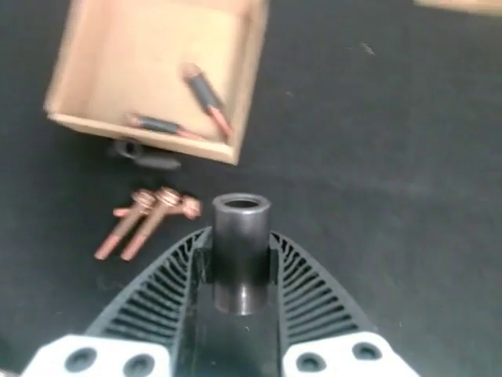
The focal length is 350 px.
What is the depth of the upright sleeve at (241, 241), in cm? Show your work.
True size ~ 4.2 cm
Edge pixels: (240, 314), (242, 193)
Apparent size = sqrt((242 - 240)**2 + (314 - 193)**2) = 121 px
Depth = focal length * true size / apparent size = 350 * 4.2 / 121 = 12.1 cm
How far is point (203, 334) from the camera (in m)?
0.30
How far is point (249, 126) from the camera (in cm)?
33.6
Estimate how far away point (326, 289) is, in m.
0.10
